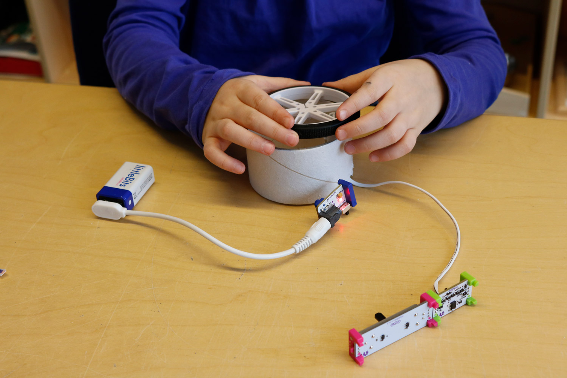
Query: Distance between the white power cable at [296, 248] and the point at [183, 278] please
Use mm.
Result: around 77 mm
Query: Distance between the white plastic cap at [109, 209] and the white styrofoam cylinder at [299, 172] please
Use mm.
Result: around 141 mm
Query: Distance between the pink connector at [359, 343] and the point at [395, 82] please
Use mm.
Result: around 215 mm
